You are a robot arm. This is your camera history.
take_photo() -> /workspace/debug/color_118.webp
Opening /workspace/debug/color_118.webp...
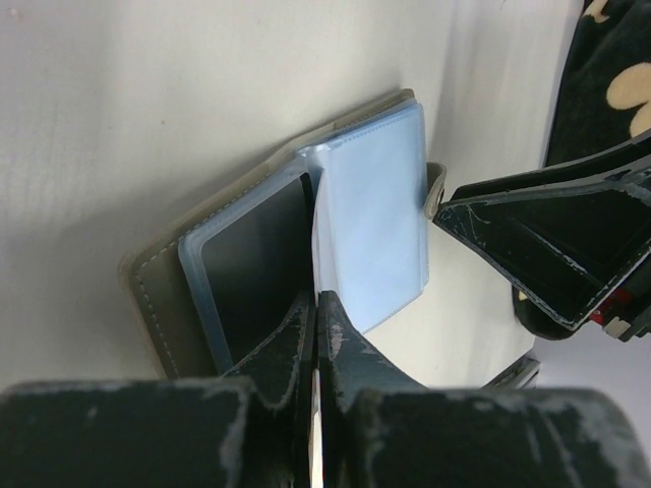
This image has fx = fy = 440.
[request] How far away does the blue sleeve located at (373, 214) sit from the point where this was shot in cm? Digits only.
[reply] 18.3
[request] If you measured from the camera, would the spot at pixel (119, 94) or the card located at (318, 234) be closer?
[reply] spot at pixel (119, 94)
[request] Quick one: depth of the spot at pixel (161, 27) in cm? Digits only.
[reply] 11.0
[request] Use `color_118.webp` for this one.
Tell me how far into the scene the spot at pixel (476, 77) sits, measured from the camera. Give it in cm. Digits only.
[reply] 27.6
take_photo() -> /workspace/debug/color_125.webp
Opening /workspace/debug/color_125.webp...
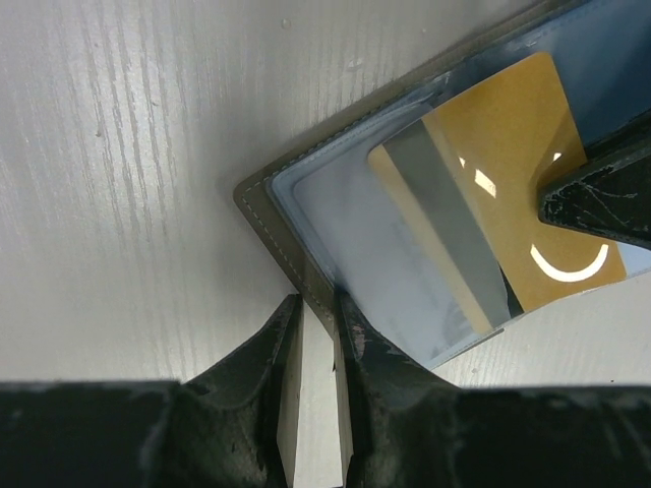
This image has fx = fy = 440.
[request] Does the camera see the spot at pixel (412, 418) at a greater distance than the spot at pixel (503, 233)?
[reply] No
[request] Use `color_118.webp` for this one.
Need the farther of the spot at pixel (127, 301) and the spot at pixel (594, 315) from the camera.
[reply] spot at pixel (594, 315)
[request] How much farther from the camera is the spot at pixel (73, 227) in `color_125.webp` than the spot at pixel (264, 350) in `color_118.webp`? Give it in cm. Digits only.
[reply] 3.3
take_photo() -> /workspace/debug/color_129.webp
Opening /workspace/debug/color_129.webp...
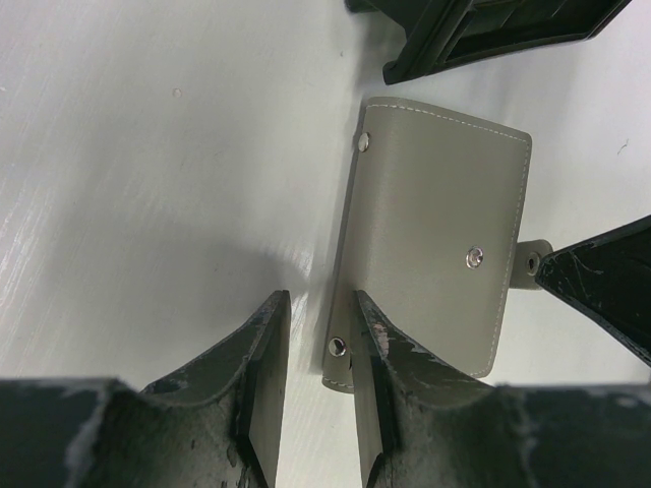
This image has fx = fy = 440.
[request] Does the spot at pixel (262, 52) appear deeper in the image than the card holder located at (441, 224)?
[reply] No
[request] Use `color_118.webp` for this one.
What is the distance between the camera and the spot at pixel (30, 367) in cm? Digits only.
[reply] 10.0
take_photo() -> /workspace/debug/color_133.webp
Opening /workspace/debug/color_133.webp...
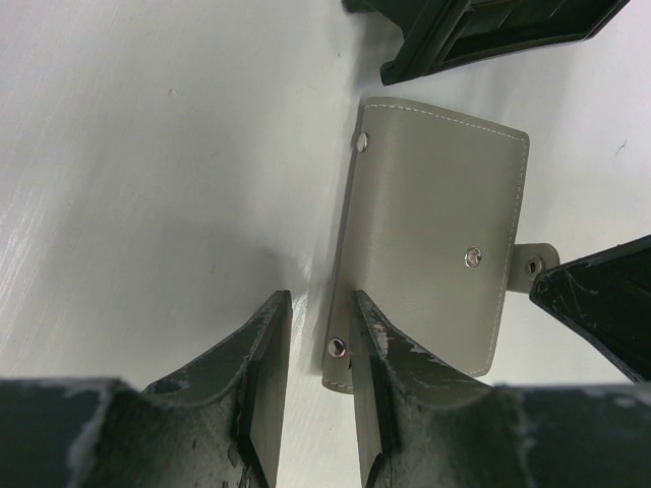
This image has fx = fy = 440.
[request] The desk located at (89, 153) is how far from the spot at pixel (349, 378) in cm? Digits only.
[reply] 11.1
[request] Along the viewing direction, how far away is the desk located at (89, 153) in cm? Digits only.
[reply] 11.0
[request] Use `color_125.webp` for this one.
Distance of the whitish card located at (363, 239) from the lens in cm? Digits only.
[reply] 14.0
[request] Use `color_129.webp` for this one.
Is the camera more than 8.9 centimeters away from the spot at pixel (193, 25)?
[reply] Yes
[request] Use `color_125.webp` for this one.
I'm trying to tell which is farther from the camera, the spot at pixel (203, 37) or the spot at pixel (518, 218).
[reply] spot at pixel (518, 218)
